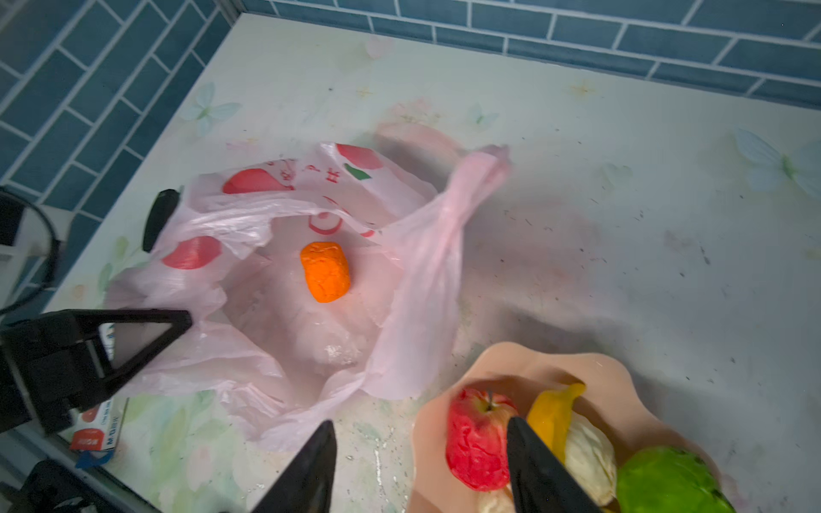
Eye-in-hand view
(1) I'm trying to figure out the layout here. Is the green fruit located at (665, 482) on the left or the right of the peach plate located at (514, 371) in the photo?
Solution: Right
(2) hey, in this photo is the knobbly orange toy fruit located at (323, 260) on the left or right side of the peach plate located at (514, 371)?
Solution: Left
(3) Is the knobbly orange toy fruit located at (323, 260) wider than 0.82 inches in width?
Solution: Yes
